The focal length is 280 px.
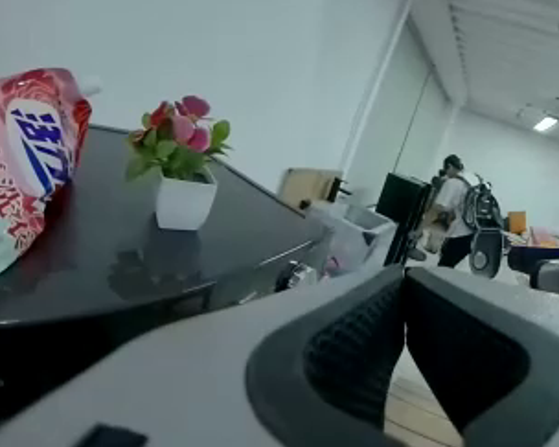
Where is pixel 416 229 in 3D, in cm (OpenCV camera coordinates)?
(130.3, 11.1, 255.4)

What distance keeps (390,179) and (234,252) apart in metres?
2.407

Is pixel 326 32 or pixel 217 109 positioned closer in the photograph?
pixel 217 109

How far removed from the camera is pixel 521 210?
3.499 meters

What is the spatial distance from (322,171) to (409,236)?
4.168 ft

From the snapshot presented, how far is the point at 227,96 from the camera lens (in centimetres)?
109.5

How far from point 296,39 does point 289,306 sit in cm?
136.1

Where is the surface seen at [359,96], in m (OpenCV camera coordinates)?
(0.518, -0.876, 1.753)

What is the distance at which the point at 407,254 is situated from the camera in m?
2.667

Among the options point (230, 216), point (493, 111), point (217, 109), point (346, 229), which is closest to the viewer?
point (230, 216)

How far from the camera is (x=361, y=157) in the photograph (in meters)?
2.460

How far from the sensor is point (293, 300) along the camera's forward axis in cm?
9.7

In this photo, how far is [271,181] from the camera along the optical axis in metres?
1.545

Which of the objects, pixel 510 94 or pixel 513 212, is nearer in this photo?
pixel 510 94

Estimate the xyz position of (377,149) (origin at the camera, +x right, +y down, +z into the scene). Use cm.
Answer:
(97.6, -73.1, 266.4)

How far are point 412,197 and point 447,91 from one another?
8.972 feet

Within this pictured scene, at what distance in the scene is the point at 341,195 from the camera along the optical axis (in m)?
1.959

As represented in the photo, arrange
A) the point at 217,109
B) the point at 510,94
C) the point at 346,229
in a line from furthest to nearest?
1. the point at 510,94
2. the point at 346,229
3. the point at 217,109

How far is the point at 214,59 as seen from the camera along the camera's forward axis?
96.2 centimetres

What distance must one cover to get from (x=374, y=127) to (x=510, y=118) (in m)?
3.213

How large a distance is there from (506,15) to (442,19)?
2.350ft

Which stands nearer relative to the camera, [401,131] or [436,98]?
[401,131]

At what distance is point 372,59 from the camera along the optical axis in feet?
5.365
